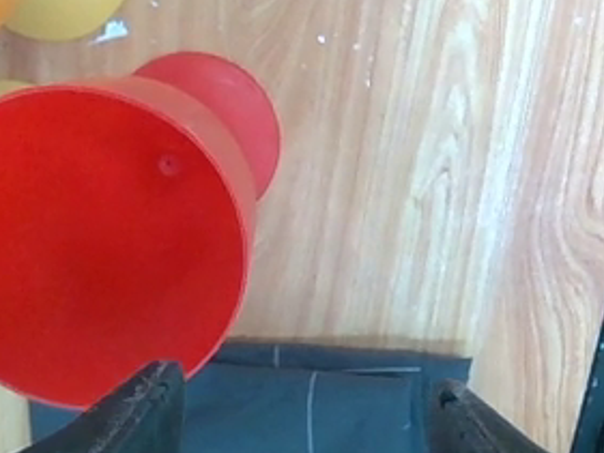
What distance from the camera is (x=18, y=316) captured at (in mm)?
226

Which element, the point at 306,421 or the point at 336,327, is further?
the point at 336,327

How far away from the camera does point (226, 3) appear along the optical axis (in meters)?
0.35

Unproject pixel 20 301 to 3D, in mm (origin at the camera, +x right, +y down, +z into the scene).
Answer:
(-77, 21, 229)

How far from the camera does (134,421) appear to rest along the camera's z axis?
0.366 feet

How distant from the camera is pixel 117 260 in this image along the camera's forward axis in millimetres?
258

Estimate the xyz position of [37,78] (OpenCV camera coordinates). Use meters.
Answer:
(-0.113, -0.063, 0.362)

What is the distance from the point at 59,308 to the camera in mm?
237

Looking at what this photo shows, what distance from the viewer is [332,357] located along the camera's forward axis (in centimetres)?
36.9

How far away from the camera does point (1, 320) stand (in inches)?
8.73

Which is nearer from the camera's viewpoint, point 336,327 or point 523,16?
point 523,16

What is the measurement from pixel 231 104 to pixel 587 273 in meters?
0.17

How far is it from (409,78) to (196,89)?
0.09 meters

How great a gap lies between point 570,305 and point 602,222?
0.130ft

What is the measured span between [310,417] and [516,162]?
0.14m

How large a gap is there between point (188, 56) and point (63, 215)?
0.12 meters

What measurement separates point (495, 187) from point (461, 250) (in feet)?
0.10

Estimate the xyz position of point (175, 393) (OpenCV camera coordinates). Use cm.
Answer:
(-2.1, 2.8, 13.9)

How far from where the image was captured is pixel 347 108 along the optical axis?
1.166 ft

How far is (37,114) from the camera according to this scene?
0.22 meters
